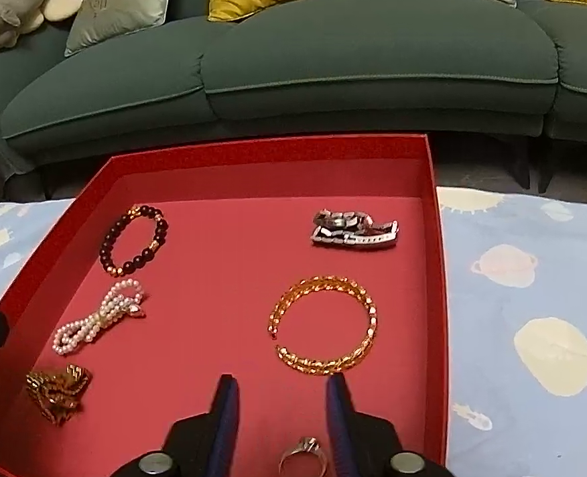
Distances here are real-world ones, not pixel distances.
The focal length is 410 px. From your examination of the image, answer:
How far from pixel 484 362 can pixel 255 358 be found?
0.114 metres

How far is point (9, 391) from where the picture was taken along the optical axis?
0.636ft

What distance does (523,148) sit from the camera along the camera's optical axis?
2.629 feet

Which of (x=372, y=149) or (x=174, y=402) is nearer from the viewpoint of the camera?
(x=174, y=402)

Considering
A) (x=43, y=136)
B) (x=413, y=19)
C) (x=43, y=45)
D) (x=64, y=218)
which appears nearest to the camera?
(x=64, y=218)

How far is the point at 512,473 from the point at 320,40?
0.753m

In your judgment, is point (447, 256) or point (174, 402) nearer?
point (174, 402)

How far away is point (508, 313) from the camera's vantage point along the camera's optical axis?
193 millimetres

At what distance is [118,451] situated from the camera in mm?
170

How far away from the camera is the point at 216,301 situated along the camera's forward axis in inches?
9.31

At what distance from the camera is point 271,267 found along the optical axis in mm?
249

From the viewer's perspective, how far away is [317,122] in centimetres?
81.2

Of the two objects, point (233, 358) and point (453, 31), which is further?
point (453, 31)

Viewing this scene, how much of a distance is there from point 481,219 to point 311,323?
5.18 inches

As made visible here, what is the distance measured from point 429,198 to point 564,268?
0.094m

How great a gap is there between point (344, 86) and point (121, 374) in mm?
651

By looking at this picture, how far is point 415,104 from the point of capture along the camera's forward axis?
71.5 cm

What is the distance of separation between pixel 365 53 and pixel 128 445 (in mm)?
707

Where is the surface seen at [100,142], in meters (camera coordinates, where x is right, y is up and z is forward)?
(-0.490, 0.256, 0.960)

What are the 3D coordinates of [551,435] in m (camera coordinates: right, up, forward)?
(0.116, -0.084, 0.141)

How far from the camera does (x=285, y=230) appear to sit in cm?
27.1

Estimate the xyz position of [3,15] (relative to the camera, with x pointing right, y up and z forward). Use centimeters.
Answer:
(-84.3, 69.3, 86.3)

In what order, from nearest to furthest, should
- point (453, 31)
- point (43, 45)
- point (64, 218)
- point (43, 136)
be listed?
point (64, 218)
point (453, 31)
point (43, 136)
point (43, 45)
